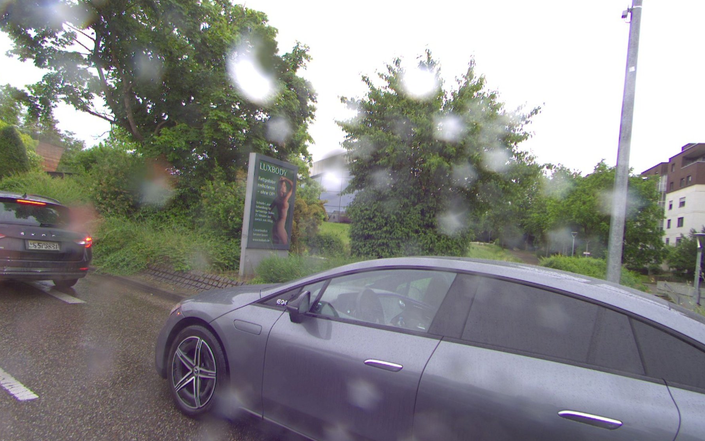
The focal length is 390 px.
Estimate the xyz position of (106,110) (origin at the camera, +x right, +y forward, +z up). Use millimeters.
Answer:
(-9451, 14997, 4061)

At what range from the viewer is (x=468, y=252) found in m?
8.10

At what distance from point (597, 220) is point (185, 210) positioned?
37808 mm

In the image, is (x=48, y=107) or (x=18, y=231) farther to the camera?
(x=48, y=107)

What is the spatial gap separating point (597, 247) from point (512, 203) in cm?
3809

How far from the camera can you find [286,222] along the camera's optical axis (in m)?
9.13

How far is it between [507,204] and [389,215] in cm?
242

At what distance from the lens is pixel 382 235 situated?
292 inches

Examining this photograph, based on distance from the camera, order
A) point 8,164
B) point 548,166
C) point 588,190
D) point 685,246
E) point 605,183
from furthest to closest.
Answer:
point 685,246 → point 588,190 → point 605,183 → point 8,164 → point 548,166

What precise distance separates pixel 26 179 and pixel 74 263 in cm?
1700

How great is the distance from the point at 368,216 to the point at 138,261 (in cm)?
531

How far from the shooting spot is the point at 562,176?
6086cm

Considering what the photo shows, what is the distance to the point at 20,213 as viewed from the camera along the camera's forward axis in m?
5.45

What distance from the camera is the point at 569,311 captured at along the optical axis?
198 cm

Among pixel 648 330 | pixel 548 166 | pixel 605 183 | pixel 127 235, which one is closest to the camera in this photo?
pixel 648 330

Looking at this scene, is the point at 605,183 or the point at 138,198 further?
the point at 605,183

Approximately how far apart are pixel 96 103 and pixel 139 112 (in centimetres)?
451

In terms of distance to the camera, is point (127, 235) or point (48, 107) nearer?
point (127, 235)

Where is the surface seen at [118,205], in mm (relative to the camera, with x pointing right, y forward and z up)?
(-6871, 11356, 423)

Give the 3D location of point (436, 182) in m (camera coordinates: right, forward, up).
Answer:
(1.56, 7.27, 0.68)

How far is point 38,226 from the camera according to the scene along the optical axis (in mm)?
5600

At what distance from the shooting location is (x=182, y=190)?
11283 millimetres

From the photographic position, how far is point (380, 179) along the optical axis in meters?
7.74
